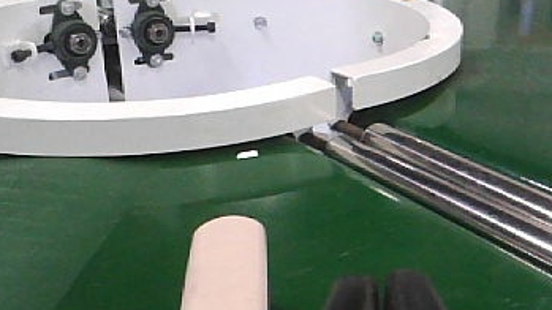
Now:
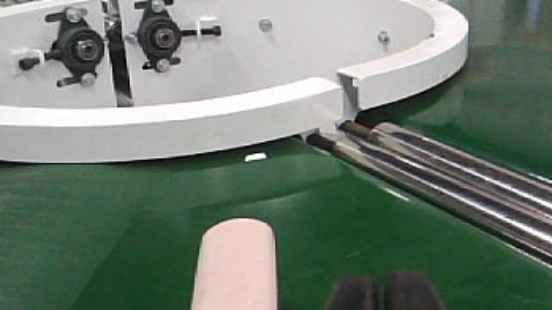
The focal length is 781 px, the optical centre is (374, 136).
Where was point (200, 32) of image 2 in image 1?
[193, 28]
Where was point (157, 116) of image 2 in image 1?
[149, 111]
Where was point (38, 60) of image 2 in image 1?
[30, 53]
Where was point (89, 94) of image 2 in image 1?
[81, 87]
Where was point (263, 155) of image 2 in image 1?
[255, 153]
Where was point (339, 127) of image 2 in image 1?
[332, 126]
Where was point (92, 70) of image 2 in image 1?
[85, 63]
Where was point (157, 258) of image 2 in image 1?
[147, 254]
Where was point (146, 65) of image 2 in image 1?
[139, 60]
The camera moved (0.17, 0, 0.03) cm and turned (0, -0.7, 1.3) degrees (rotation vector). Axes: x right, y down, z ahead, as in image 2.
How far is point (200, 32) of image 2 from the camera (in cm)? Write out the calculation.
In image 1: (193, 28)
Lens distortion: small
Without the rotation = (193, 28) rotated by (0, 0.7, -1.3) degrees = (201, 32)
Disparity in x = 201 - 200 = 1 px, too small to triangulate
Estimated depth ≈ 114.5 cm
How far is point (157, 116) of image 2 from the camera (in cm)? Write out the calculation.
In image 1: (149, 111)
Lens distortion: small
Without the rotation = (149, 111) rotated by (0, 0.7, -1.3) degrees = (159, 116)
Disparity in x = 159 - 157 = 2 px, too small to triangulate
Estimated depth ≈ 62.7 cm
